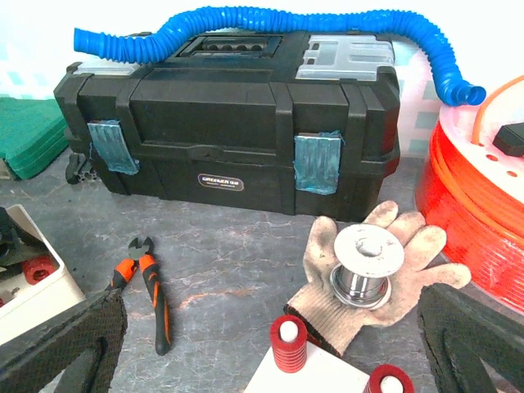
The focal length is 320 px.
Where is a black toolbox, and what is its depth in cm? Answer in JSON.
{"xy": [250, 120], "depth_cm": 32.5}
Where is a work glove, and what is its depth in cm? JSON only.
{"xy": [333, 322], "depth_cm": 30.3}
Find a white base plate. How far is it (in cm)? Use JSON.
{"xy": [324, 372], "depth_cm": 27.3}
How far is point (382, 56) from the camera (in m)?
0.331
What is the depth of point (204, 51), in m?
0.394
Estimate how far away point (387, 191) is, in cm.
44.4
